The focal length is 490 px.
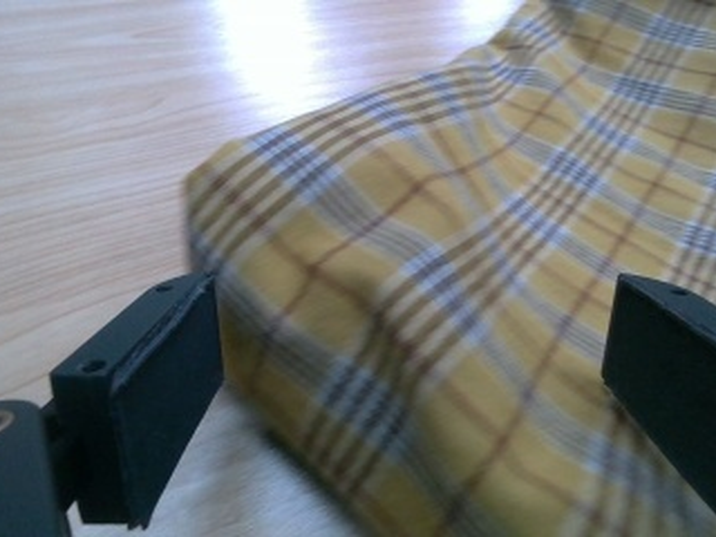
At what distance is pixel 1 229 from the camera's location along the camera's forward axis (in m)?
0.156

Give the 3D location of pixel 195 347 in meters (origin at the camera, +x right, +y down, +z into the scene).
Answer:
(-0.028, 0.014, 0.083)

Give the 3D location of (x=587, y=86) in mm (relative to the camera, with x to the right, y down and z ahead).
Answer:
(100, -79, 207)

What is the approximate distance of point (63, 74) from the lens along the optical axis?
215 mm

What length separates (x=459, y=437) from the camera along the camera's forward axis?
0.287 feet

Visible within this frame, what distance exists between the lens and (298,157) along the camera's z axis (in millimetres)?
110

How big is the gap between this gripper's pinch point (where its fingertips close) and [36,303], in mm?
106

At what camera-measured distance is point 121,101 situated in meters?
0.203

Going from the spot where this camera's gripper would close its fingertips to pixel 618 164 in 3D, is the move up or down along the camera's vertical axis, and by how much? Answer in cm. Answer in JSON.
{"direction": "up", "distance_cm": 4.6}

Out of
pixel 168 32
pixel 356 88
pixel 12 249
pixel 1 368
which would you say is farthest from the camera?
pixel 168 32

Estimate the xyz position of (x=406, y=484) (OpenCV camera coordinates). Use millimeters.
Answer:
(10, 43, 95)

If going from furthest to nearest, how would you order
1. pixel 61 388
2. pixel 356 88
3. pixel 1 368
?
pixel 356 88 > pixel 1 368 > pixel 61 388

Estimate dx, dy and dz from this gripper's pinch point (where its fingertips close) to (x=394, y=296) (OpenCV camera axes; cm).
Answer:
(-0.5, -0.2, -1.7)

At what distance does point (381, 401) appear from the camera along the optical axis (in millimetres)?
97

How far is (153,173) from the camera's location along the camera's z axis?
6.90 inches

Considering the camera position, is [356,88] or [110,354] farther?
[356,88]

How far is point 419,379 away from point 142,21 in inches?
9.83

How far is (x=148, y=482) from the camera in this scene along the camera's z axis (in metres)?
0.069

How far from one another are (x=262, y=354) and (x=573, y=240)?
10.5 cm

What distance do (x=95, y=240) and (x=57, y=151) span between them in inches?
2.08

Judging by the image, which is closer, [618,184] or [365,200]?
[365,200]

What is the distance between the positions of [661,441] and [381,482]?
0.051m

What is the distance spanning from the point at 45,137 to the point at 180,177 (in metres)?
0.059

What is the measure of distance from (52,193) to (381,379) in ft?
0.452

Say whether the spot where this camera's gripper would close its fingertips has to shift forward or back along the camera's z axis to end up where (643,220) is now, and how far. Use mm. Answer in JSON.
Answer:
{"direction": "forward", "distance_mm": 46}

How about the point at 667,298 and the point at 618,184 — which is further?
the point at 618,184

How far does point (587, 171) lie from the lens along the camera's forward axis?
0.571 ft
